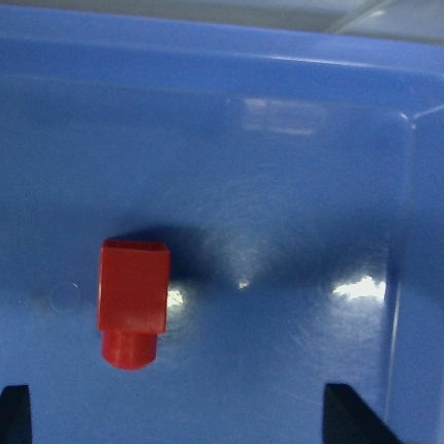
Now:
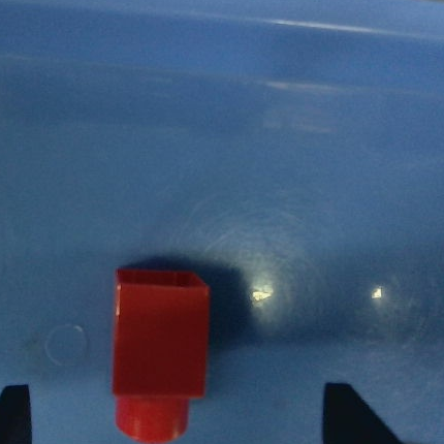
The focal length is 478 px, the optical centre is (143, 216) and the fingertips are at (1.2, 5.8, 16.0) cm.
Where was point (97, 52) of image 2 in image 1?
[96, 73]
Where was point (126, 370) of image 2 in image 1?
[107, 310]
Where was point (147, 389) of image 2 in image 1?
[123, 328]
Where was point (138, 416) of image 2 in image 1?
[118, 347]
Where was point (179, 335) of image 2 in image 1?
[148, 285]
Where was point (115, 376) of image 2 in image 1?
[100, 319]
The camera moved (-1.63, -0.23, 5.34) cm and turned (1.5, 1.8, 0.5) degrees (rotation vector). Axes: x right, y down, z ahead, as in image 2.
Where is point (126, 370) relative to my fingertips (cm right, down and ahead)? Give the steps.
Same point in image 1: (107, 310)
Lens distortion: small
Corrected for the turn = (107, 310) rotated by (-1.5, -1.8, -0.5) degrees = (92, 324)
Parallax in y = 324 - 370 = -46 px
Pixels from centre = 324 - 216 = 108 px
Depth = (focal length * move down - pixels from centre * move ahead) / parallax = (478 * (-0.23) - 108 * 5.34) / (-46) = (-109.94 - 576.72) / (-46) = -686.66 / (-46) = 14.9 cm
Right of the camera = (x - centre x) * depth / focal length = (126 - 143) * 14.9 / 478 = -0.5 cm
Down from the camera = (y - centre y) * depth / focal length = (370 - 216) * 14.9 / 478 = 4.8 cm
From the fingertips = (right, down, depth) - fingertips = (-0.5, 4.8, 14.9) - (1.2, 5.8, 16.0) = (-1.7, -1.0, -1.1) cm
Would the fingertips close on that exact spot? maybe
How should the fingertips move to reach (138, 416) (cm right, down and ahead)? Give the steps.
Same point in image 1: (118, 347)
Lens distortion: small
Corrected for the turn = (118, 347) rotated by (-1.5, -1.8, -0.5) degrees = (104, 361)
Parallax in y = 361 - 416 = -55 px
Pixels from centre = 361 - 216 = 145 px
Depth = (focal length * move down - pixels from centre * move ahead) / parallax = (478 * (-0.23) - 145 * 5.34) / (-55) = (-109.94 - 774.3) / (-55) = -884.24 / (-55) = 16.1 cm
Right of the camera = (x - centre x) * depth / focal length = (138 - 143) * 16.1 / 478 = -0.2 cm
Down from the camera = (y - centre y) * depth / focal length = (416 - 216) * 16.1 / 478 = 6.7 cm
From the fingertips = (right, down, depth) - fingertips = (-0.2, 6.7, 16.1) - (1.2, 5.8, 16.0) = (-1.4, 0.9, 0.1) cm
Would the fingertips close on that exact spot? yes
